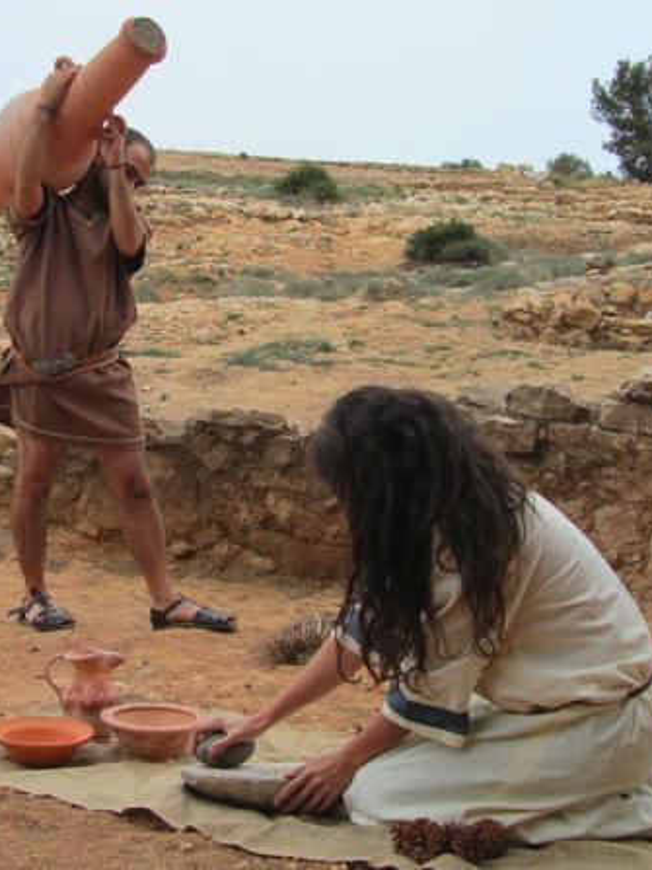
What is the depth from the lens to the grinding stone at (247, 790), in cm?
302.1
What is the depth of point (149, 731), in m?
3.467
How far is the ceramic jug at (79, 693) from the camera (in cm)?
375.8
